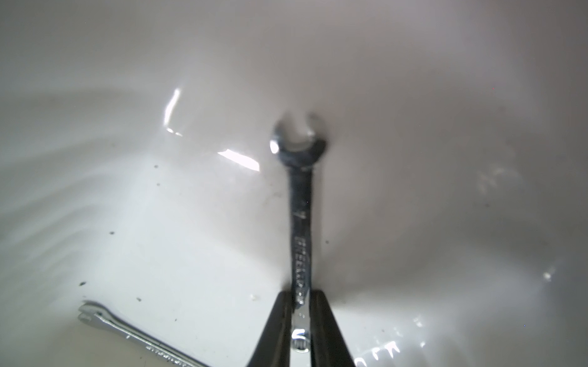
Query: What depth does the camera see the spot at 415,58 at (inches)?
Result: The spot at 415,58 has a depth from the camera of 1.7 in.
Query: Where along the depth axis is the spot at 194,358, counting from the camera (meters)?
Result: The spot at 194,358 is at a depth of 0.131 m.
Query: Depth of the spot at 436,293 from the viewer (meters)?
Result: Measured from the camera, the spot at 436,293 is 0.080 m away.
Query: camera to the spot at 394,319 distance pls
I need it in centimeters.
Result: The spot at 394,319 has a depth from the camera of 9.1 cm.
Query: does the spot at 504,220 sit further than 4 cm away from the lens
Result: yes
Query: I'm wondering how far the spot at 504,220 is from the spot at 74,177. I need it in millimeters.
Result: Straight-line distance, the spot at 74,177 to the spot at 504,220: 131 mm.
